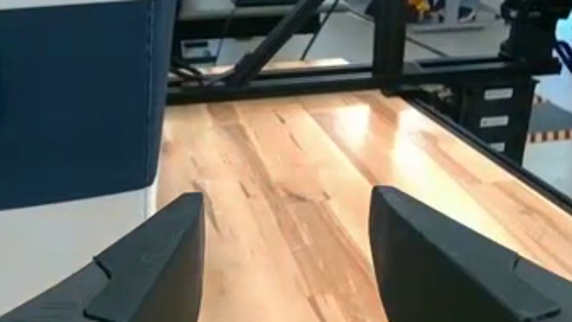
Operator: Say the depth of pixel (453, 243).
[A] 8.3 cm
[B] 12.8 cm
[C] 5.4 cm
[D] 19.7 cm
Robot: A
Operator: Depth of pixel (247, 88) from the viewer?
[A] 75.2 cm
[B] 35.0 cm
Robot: A
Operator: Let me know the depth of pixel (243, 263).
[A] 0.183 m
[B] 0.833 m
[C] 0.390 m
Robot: C
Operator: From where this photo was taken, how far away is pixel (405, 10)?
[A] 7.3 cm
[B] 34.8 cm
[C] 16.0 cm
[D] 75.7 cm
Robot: D
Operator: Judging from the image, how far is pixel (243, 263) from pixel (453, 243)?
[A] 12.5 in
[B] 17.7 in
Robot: A
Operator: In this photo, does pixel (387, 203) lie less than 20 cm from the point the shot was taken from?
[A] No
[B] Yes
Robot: B
